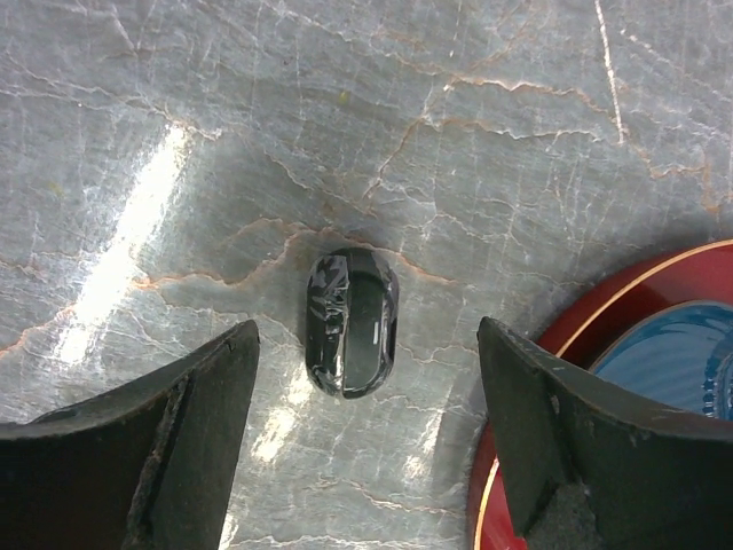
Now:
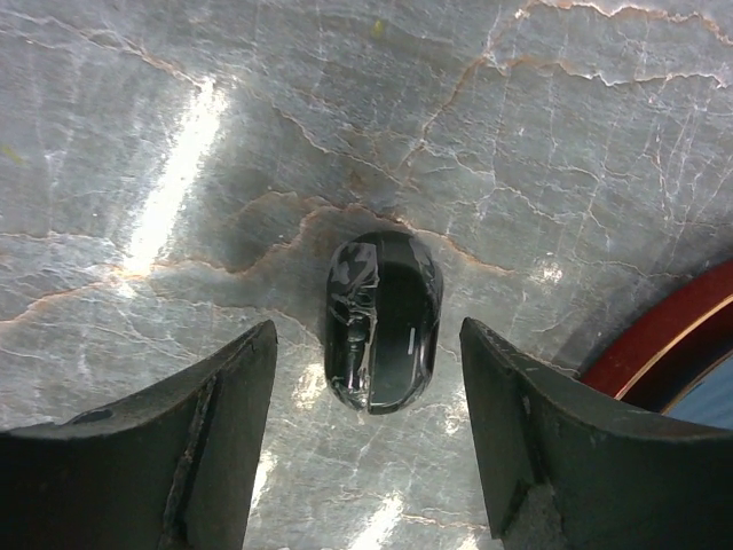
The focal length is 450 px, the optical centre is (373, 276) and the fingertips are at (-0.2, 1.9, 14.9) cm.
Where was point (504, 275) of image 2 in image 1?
[447, 284]
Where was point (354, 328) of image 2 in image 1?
[330, 322]
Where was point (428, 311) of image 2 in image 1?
[388, 308]
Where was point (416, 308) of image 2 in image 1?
[379, 306]
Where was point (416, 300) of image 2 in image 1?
[378, 299]
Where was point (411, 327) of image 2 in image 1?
[375, 321]
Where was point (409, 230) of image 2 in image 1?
[371, 248]
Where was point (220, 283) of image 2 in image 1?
[219, 293]
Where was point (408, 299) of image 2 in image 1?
[372, 299]
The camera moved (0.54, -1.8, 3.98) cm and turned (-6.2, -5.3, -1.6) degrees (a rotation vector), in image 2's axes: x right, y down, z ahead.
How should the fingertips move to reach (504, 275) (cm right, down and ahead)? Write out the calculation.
Same point in image 1: (447, 284)
Lens distortion: small
Without the rotation = (447, 284) rotated by (6.2, 5.3, 1.6) degrees = (491, 238)
Shift in y = 238 − 275 = -37 px
Pixels from centre = 238 − 276 = -38 px
Depth = (focal length × move down − pixels from centre × move ahead) ÷ shift = (450 × (-1.8) − (-38) × 3.98) ÷ (-37) = (-810 − (-151.24)) ÷ (-37) = -658.76 ÷ (-37) = 17.8 cm
Right of the camera = (x − centre x) × depth ÷ focal length = (504 − 373) × 17.8 ÷ 450 = 5.2 cm
Down from the camera = (y − centre y) × depth ÷ focal length = (275 − 276) × 17.8 ÷ 450 = 0.0 cm
Offset = (right, down, depth) − fingertips = (5.2, 0.0, 17.8) − (-0.2, 1.9, 14.9) = (5.4, -1.9, 2.9) cm
If I closed now, would that point be between the fingertips? no
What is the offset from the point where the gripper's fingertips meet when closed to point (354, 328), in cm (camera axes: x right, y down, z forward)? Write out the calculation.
Same point in image 1: (330, 322)
Lens distortion: small
Without the rotation = (330, 322) rotated by (6.2, 5.3, 1.6) degrees = (371, 272)
Shift in y = 272 − 328 = -56 px
Pixels from centre = 272 − 276 = -4 px
Depth = (focal length × move down − pixels from centre × move ahead) ÷ shift = (450 × (-1.8) − (-4) × 3.98) ÷ (-56) = (-810 − (-15.92)) ÷ (-56) = -794.08 ÷ (-56) = 14.2 cm
Right of the camera = (x − centre x) × depth ÷ focal length = (354 − 373) × 14.2 ÷ 450 = -0.6 cm
Down from the camera = (y − centre y) × depth ÷ focal length = (328 − 276) × 14.2 ÷ 450 = 1.6 cm
Offset = (right, down, depth) − fingertips = (-0.6, 1.6, 14.2) − (-0.2, 1.9, 14.9) = (-0.4, -0.3, -0.7) cm
If I closed now, would that point be between the fingertips? yes
